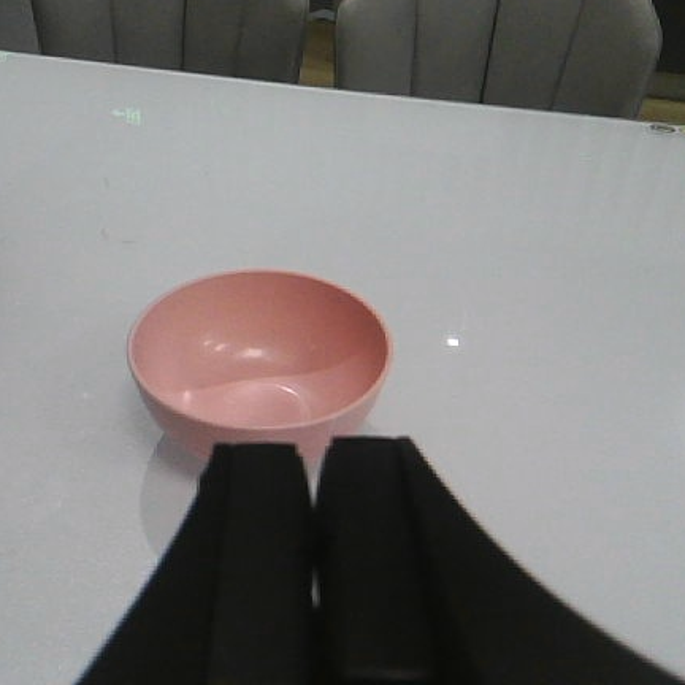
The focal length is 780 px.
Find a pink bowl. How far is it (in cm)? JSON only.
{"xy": [248, 355], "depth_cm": 45.1}
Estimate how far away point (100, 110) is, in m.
0.82
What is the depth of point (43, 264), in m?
0.56
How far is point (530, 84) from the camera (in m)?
1.25
